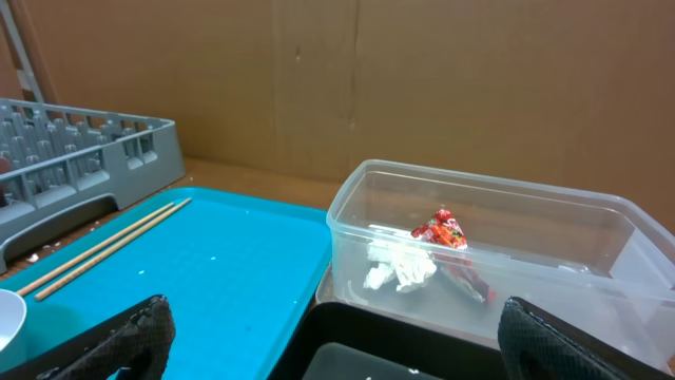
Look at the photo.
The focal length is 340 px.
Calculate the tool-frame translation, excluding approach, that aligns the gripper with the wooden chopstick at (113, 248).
It's 0.273 metres left and 0.168 metres down in the gripper's frame.
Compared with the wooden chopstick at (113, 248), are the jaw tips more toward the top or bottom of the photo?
The jaw tips are nearer the bottom of the photo than the wooden chopstick at (113, 248).
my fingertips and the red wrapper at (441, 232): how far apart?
I estimate 0.351 metres.
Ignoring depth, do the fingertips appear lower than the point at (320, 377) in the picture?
No.
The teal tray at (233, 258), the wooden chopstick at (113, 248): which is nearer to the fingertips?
Looks like the teal tray.
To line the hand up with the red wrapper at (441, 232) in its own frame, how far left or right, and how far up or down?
To center the red wrapper at (441, 232) on the tool axis, the gripper moves 0.129 metres right and 0.152 metres down.
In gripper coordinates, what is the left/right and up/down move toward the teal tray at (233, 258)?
To center the teal tray at (233, 258) on the tool axis, the gripper moves 0.126 metres left and 0.180 metres down.
